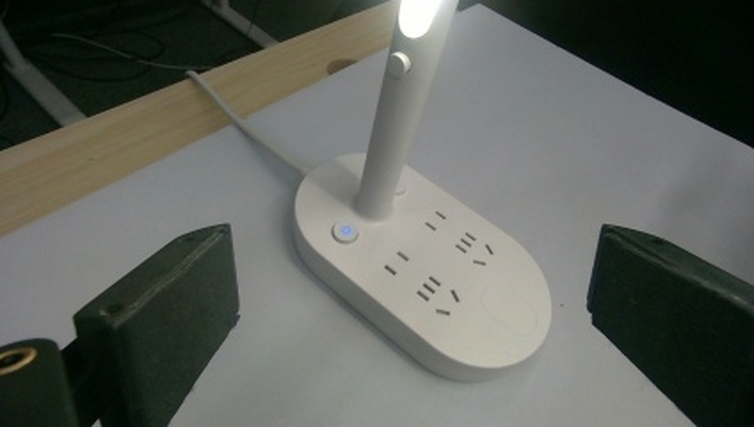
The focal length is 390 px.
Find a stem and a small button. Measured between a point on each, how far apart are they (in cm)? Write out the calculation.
Stem: pixel (383, 134), depth ≈ 19.4 cm
Small button: pixel (345, 233), depth ≈ 23.6 cm
Gap in the image plane ≈ 5.7 cm
Depth gap = 23.6 - 19.4 = 4.2 cm
Distance = √(gap in the image plane² + depth gap²) = √(5.7² + 4.2²) = 7.1 cm
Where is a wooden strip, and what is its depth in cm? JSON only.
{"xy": [134, 134], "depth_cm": 32.6}
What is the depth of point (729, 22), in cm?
45.2
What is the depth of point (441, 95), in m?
0.392
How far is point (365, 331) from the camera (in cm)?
23.5
